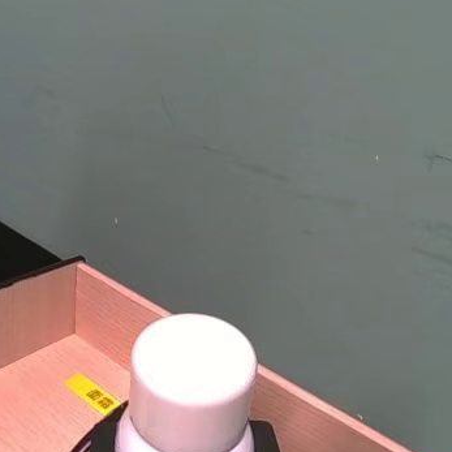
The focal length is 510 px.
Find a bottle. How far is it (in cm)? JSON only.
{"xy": [183, 437], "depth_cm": 12.9}
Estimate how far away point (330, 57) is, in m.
0.335
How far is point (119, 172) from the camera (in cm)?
50.7
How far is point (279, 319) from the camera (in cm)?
43.0
